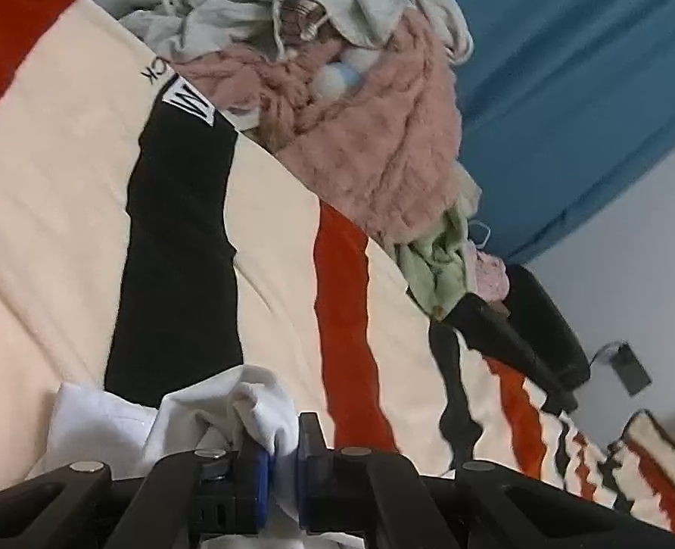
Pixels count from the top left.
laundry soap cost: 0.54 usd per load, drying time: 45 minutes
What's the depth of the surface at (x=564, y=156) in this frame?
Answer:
Around 6.5 ft.
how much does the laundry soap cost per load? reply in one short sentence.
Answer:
the laundry soap costs 0.54 usd per load.
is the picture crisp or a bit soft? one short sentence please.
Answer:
the picture is a bit soft and grainy.
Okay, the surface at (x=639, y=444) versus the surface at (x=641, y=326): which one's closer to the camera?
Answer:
The surface at (x=639, y=444) is nearer the lens.
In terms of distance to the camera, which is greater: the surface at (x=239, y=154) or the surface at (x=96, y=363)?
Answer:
The farther one is the surface at (x=239, y=154).
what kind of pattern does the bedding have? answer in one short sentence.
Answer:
it has wavy-edged stripes in black, red and cream.
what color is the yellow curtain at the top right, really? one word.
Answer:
blue
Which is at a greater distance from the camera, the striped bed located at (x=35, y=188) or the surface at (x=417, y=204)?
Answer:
The surface at (x=417, y=204) sits farther back.
